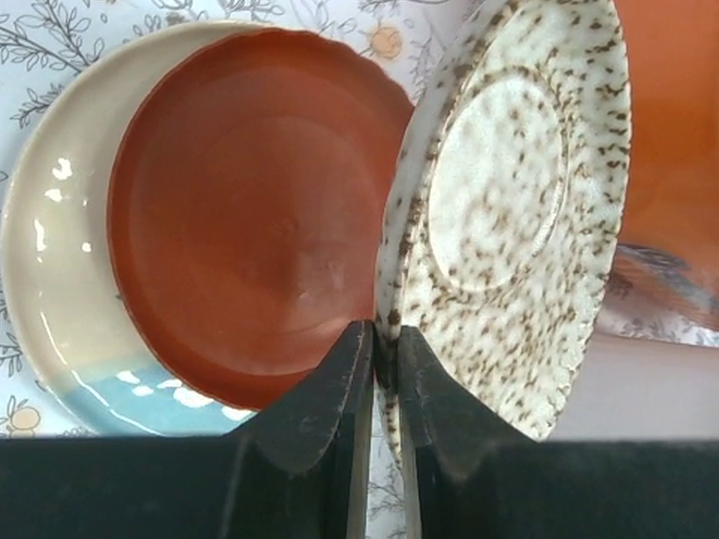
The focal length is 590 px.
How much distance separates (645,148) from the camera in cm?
25.1

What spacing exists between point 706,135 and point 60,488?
0.818 feet

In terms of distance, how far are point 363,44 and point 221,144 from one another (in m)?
0.102

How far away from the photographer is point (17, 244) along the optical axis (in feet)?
0.735

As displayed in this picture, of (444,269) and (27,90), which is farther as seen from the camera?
(27,90)

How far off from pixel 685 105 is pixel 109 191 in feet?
0.747

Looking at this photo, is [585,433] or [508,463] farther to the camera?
[585,433]

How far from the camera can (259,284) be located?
0.280 m

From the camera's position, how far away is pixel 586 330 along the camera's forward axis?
21.1 centimetres

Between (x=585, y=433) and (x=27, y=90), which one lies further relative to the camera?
(x=585, y=433)

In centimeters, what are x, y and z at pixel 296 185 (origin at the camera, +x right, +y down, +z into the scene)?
(-3.0, -4.0, 28.5)

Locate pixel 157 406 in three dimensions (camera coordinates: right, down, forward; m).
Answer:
(-0.091, 0.062, 0.271)

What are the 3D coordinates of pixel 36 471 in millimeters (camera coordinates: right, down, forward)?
(-18, 11, 34)

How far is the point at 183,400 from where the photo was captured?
277 mm

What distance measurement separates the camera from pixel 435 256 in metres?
0.152

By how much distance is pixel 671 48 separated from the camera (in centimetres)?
23.3

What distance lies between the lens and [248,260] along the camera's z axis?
27.6 cm

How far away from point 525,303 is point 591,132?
2.26 inches

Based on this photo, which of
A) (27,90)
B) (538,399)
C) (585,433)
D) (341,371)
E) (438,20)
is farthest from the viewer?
(438,20)

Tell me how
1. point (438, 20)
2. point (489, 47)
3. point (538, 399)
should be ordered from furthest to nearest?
point (438, 20) > point (538, 399) > point (489, 47)

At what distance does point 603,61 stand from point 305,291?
6.92 inches

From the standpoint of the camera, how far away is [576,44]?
0.517ft

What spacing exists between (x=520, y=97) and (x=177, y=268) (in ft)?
0.546
